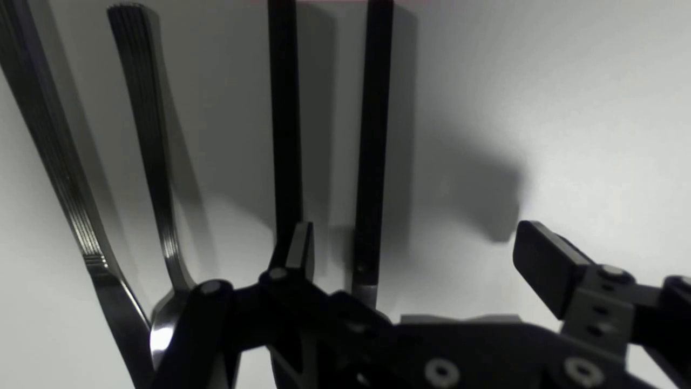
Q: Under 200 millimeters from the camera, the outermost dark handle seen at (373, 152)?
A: Yes
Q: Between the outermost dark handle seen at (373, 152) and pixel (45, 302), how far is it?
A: 176 millimeters
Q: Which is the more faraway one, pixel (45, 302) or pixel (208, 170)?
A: Pixel (45, 302)
